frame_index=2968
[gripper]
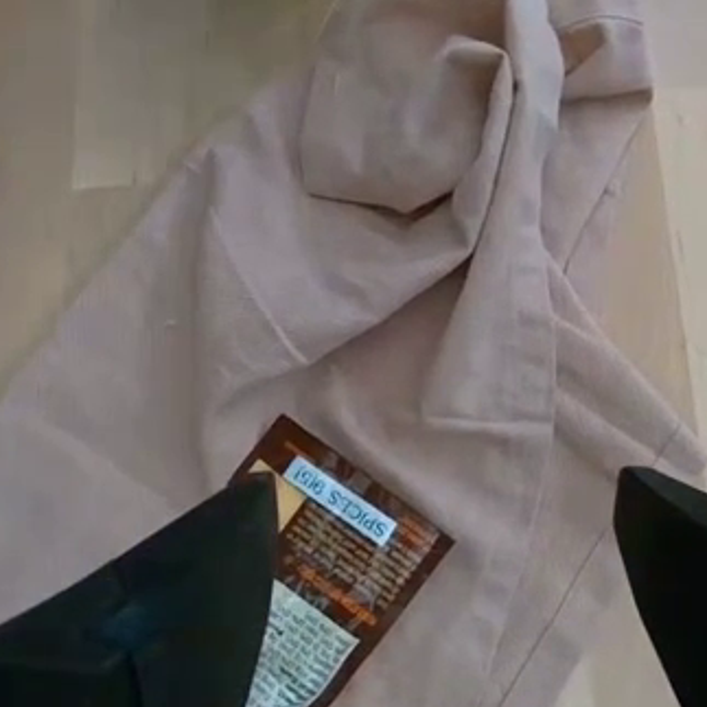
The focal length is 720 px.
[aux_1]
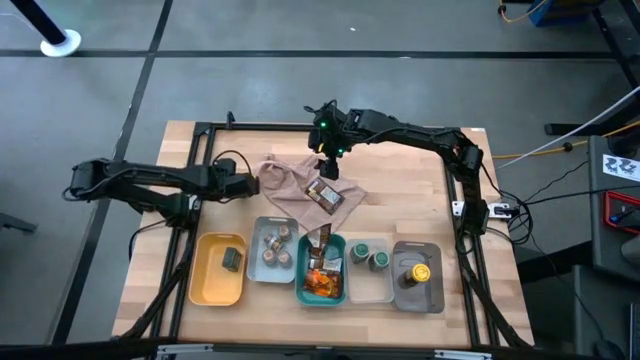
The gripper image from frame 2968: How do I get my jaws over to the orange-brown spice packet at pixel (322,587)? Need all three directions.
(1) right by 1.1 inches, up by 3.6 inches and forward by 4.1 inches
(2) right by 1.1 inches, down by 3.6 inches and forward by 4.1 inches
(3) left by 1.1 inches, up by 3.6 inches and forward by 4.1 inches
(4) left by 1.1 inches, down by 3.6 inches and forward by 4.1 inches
4
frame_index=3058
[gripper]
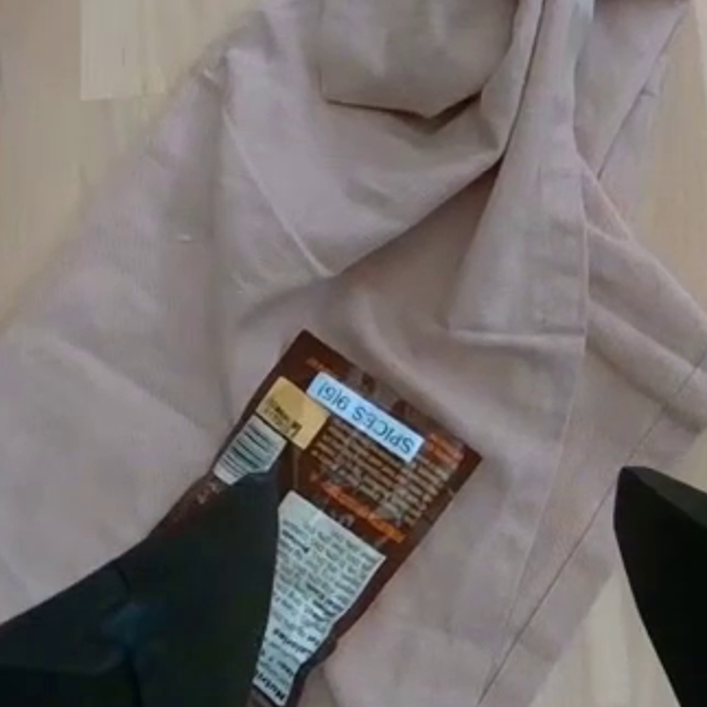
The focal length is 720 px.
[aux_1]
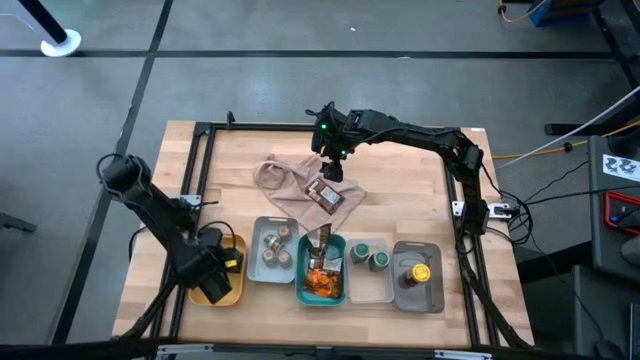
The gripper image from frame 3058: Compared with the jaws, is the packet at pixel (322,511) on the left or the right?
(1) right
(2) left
2
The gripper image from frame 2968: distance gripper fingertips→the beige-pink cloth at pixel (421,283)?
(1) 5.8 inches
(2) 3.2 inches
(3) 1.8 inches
1
